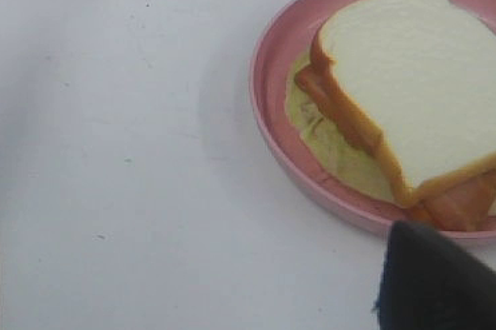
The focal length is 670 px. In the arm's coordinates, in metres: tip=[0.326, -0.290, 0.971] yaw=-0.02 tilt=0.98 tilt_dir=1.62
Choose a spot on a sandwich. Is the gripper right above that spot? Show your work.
Sandwich: at (435, 91)
Spot straight below the gripper: below the picture
Gap right in the picture: about 0.124 m
Gap up in the picture: about 0.176 m
Picture right, in the arm's axes = (cos(yaw), sin(yaw)) = (cos(-0.02), sin(-0.02)) = (1.000, -0.020)
Picture up, in the arm's axes = (-sin(yaw), cos(yaw)) = (0.020, 1.000)
Move = gap right * picture right + gap up * picture up = 0.124 * (1.000, -0.020) + 0.176 * (0.020, 1.000) = (0.128, 0.174) m
Target = tip + move = (0.326, -0.290) + (0.128, 0.174) = (0.454, -0.116) m
Distance to move = sqrt(0.128^2 + 0.174^2) = 0.216 m
Lined up (within 0.02 m)? 0.216 >= 0.02, so no
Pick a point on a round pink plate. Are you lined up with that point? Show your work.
Round pink plate: at (282, 58)
Spot straight below the gripper: below the picture
Gap right in the picture: about 0.047 m
Gap up in the picture: about 0.237 m
Picture right, in the arm's axes = (cos(yaw), sin(yaw)) = (cos(-0.02), sin(-0.02)) = (1.000, -0.020)
Picture up, in the arm's axes = (-sin(yaw), cos(yaw)) = (0.020, 1.000)
Move = gap right * picture right + gap up * picture up = 0.047 * (1.000, -0.020) + 0.237 * (0.020, 1.000) = (0.052, 0.236) m
Target = tip + move = (0.326, -0.290) + (0.052, 0.236) = (0.378, -0.054) m
Distance to move = sqrt(0.052^2 + 0.236^2) = 0.242 m
Lined up (within 0.02 m)? 0.242 >= 0.02, so no
